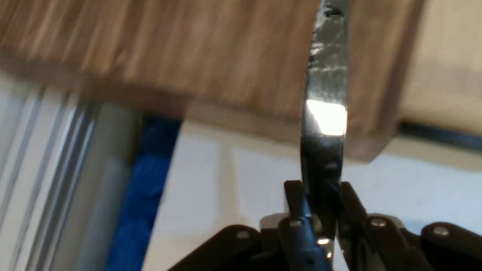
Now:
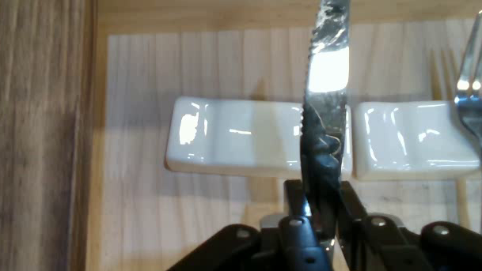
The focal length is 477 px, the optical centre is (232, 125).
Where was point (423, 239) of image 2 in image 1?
on the gripper
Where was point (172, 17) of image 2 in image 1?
out of view
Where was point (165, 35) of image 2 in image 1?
out of view
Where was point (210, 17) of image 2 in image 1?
out of view
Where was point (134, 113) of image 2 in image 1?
out of view
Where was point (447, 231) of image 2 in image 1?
on the gripper
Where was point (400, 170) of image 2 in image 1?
out of view
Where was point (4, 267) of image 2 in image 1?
out of view
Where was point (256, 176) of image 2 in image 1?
out of view
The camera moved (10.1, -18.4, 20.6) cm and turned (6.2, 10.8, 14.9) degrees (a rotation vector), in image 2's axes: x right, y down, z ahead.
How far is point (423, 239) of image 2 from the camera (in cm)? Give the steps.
Same point in image 1: it moves with the camera, so can't triangulate
Depth ~ 13.1 cm
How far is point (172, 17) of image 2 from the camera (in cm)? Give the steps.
Same point in image 1: out of view, so can't triangulate
Depth ~ 29.1 cm
